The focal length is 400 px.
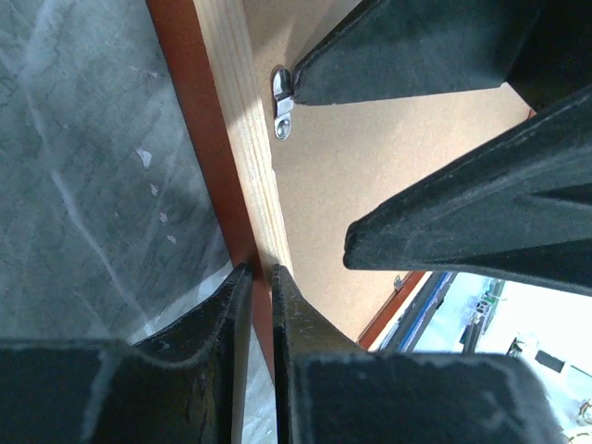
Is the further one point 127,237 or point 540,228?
point 127,237

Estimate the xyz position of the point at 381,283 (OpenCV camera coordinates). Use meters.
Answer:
(0.059, 0.043, 0.279)

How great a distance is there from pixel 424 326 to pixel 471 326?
556 mm

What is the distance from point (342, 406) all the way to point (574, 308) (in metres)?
2.582

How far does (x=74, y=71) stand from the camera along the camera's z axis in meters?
0.087

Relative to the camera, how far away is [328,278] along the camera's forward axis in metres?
0.213

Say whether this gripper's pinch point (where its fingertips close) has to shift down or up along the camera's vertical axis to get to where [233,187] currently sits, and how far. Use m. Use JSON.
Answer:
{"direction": "up", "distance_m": 0.029}

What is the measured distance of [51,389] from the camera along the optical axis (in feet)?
0.100

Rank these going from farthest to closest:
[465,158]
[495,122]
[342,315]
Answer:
[495,122]
[342,315]
[465,158]

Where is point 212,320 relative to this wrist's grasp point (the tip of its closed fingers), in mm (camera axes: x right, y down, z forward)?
(-6, 4, -60)

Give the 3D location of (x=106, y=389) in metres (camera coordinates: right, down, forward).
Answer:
(-0.015, 0.013, 0.031)

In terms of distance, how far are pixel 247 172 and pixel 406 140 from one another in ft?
0.429

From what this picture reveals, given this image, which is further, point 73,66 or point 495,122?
point 495,122

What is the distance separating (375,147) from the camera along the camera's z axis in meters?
0.196

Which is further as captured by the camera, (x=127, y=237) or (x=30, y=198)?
(x=127, y=237)

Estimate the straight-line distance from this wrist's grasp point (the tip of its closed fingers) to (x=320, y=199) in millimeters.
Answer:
46

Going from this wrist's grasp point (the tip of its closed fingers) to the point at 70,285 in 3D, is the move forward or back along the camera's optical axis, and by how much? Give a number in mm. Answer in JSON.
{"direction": "back", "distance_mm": 43}

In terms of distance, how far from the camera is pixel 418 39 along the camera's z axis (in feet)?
0.404

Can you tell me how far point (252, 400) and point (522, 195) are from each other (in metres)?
0.184

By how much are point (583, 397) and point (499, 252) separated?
283.0 centimetres

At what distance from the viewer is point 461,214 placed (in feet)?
0.249

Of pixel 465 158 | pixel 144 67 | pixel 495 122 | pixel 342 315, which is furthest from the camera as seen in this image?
pixel 495 122

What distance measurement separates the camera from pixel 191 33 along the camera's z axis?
0.091 meters

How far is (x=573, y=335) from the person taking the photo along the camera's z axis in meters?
2.235

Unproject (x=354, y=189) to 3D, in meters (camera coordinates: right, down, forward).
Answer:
(0.028, -0.016, 0.196)

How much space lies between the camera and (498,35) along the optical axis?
130 millimetres

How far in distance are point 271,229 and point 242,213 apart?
0.014 m
